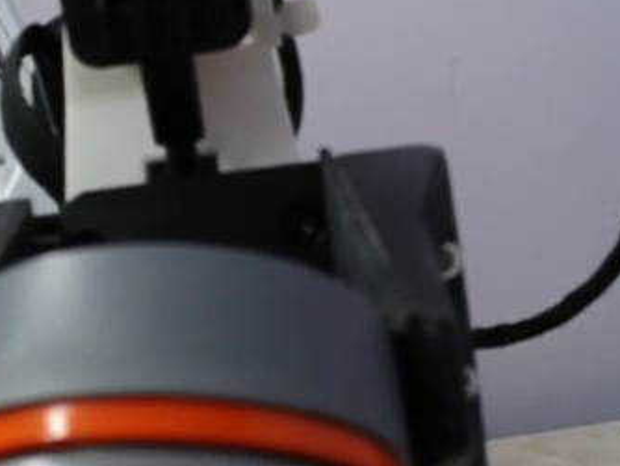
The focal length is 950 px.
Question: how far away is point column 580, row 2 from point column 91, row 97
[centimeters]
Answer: 62.3

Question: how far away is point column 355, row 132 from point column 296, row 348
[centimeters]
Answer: 67.0

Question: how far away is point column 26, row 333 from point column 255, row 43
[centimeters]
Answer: 12.3

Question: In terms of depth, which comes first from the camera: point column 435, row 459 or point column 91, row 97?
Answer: point column 435, row 459

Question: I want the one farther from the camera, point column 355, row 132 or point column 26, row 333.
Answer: point column 355, row 132

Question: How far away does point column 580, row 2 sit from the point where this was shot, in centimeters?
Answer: 73.9

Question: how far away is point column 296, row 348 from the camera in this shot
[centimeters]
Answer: 8.5

